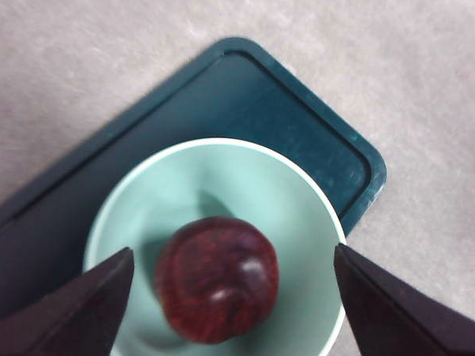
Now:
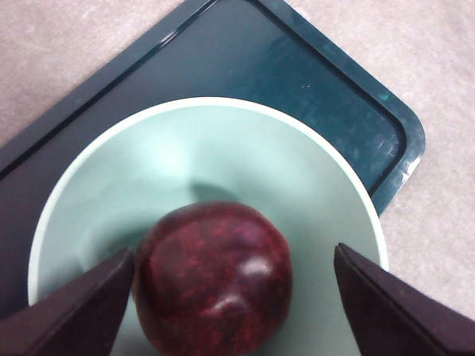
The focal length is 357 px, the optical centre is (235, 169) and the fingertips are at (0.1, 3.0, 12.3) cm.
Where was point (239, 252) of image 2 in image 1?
[240, 253]
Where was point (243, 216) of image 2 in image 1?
[242, 228]
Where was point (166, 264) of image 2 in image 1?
[186, 260]
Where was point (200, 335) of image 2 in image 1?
[210, 314]
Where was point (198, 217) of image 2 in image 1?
[210, 227]
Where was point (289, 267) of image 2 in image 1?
[276, 266]
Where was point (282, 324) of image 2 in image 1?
[271, 310]
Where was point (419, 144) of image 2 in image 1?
[381, 176]
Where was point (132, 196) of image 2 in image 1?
[155, 212]
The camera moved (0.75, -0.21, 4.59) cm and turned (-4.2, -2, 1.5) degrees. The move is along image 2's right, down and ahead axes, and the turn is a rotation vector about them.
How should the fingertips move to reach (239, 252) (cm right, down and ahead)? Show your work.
Match in image 1: (240, 253)
Lens distortion: small
Without the rotation = (240, 253) rotated by (4.2, 2, -1.5) degrees = (254, 226)
Disparity in y = 226 − 252 = -26 px
Pixels from centre = 226 − 169 = 57 px
Depth = (focal length × move down − pixels from centre × move ahead) / disparity = (357 × (-0.21) − 57 × 4.59) / (-26) = (-74.97 − 261.63) / (-26) = -336.6 / (-26) = 12.9 cm
Right of the camera = (x − centre x) × depth / focal length = (239 − 235) × 12.9 / 357 = 0.1 cm
Down from the camera = (y − centre y) × depth / focal length = (252 − 169) × 12.9 / 357 = 3.0 cm
Offset = (right, down, depth) − fingertips = (0.1, 3.0, 12.9) − (0.1, 3.0, 12.3) = (0.0, 0.0, 0.6) cm
Between the fingers? maybe
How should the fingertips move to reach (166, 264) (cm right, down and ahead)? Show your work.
Match in image 1: (186, 260)
Lens distortion: small
Without the rotation = (186, 260) rotated by (4.2, 2, -1.5) degrees = (201, 233)
Disparity in x = 201 − 166 = 35 px
Pixels from centre = 201 − 235 = -34 px
Depth = (focal length × move right − pixels from centre × move ahead) / disparity = (357 × 0.75 − (-34) × 4.59) / 35 = (267.75 − (-156.06)) / 35 = 423.81 / 35 = 12.1 cm
Right of the camera = (x − centre x) × depth / focal length = (166 − 235) × 12.1 / 357 = -2.3 cm
Down from the camera = (y − centre y) × depth / focal length = (264 − 169) × 12.1 / 357 = 3.2 cm
Offset = (right, down, depth) − fingertips = (-2.3, 3.2, 12.1) − (0.1, 3.0, 12.3) = (-2.4, 0.2, -0.2) cm
Between the fingers? maybe
